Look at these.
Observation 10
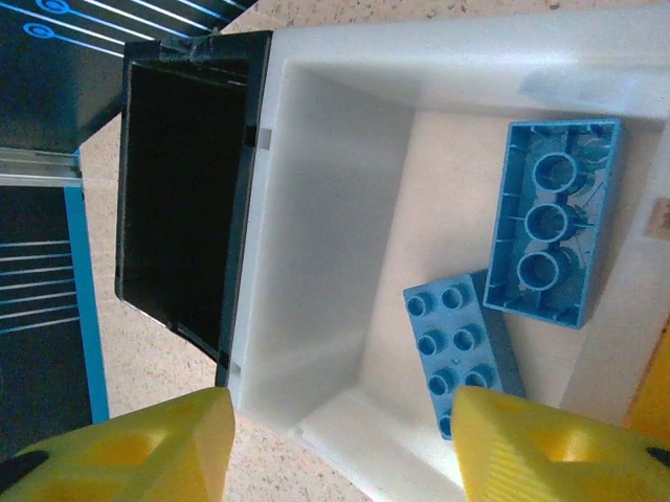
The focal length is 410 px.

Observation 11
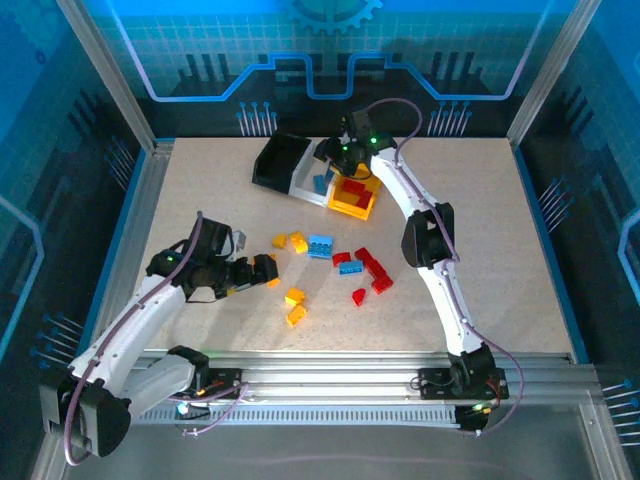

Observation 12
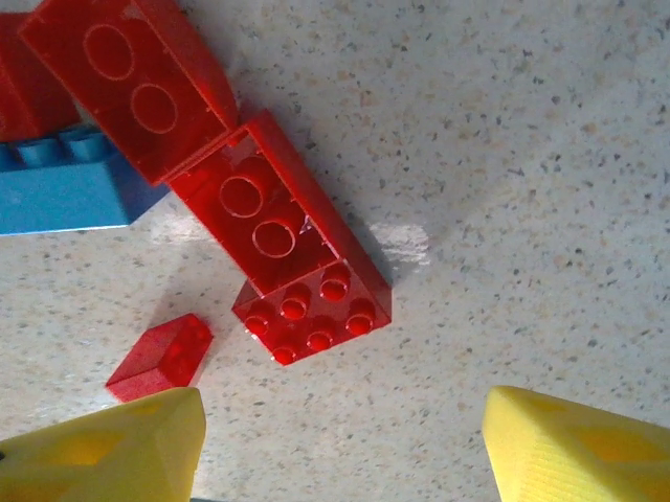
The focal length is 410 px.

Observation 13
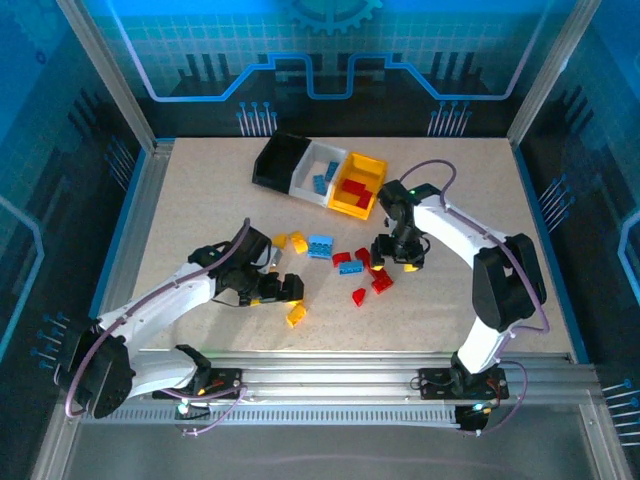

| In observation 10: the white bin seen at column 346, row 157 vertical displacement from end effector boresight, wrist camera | up 3.6cm |
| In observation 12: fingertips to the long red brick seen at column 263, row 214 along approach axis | 5.0cm |
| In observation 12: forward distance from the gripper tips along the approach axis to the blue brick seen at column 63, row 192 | 4.0cm |
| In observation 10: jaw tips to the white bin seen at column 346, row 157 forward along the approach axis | 9.0cm |
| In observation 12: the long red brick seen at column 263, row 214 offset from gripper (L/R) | left 2.4cm |
